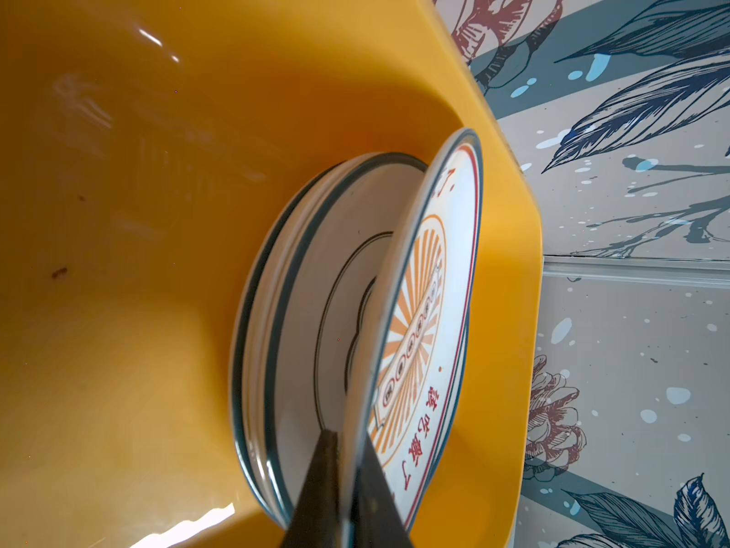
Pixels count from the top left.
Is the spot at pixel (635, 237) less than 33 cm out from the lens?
no
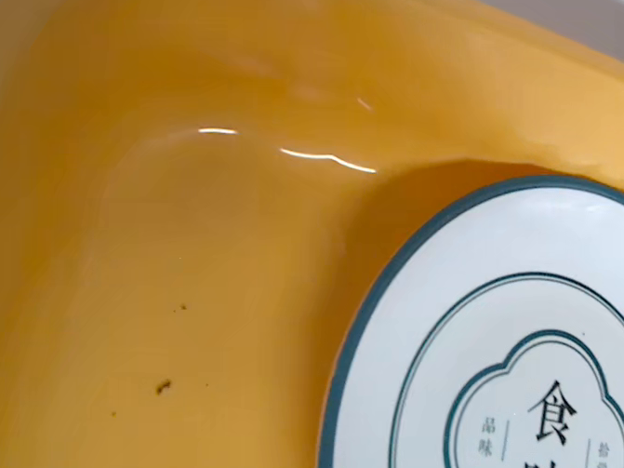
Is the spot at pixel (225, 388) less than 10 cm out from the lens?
no
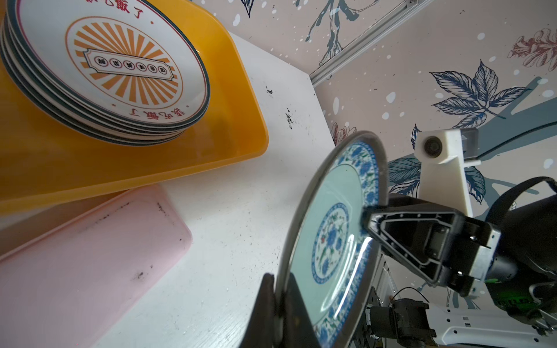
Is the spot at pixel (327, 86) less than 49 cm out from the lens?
no
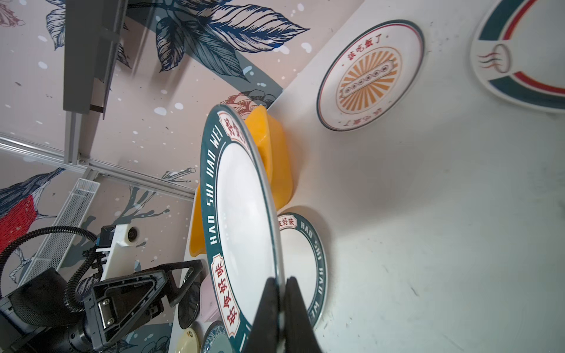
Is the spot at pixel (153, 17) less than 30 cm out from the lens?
no
